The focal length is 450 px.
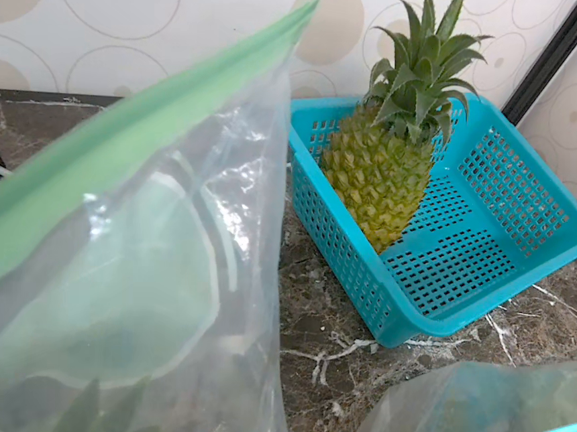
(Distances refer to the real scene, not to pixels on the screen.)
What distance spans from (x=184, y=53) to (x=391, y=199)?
30.0 centimetres

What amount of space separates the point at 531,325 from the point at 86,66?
57.9 cm

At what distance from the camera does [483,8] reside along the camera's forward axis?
65.1 cm

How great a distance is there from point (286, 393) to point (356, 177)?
0.637ft

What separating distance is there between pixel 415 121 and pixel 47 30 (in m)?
0.37

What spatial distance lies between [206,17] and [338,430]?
1.429 feet

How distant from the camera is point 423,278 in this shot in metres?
0.52

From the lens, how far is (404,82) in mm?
374

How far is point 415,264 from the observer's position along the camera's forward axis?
52.5cm

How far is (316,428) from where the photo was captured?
37.5cm

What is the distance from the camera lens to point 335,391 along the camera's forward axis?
0.40m

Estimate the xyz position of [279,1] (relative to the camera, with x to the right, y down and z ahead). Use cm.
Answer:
(-0.1, -22.8, 57.1)

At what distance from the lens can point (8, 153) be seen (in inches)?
18.82

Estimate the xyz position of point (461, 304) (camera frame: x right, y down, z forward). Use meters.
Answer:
(0.206, 0.099, 0.504)

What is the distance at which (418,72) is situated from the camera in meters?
0.38

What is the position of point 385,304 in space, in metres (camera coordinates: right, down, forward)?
(0.085, 0.073, 0.383)

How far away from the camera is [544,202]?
0.55 meters

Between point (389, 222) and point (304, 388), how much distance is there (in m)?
0.17
